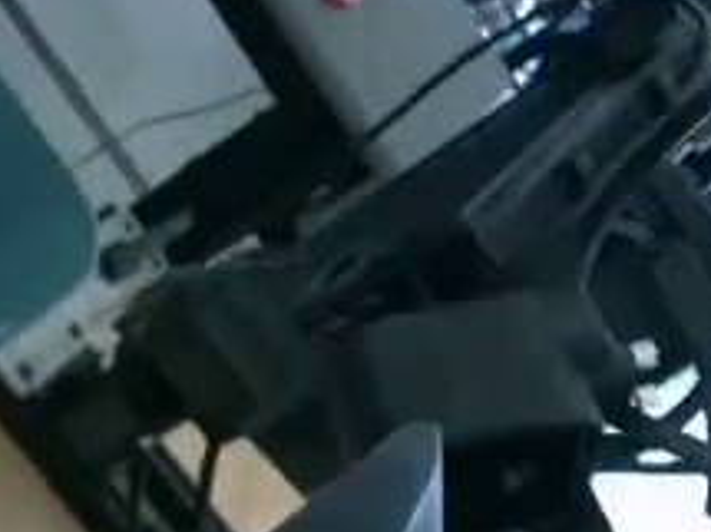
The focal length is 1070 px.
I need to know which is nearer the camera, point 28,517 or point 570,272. point 570,272
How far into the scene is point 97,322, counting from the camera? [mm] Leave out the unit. 628
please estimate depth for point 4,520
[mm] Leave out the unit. 543
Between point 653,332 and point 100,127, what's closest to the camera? point 653,332
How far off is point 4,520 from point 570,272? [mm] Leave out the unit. 363
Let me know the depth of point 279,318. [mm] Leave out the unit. 526
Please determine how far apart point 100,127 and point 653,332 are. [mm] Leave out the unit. 2179
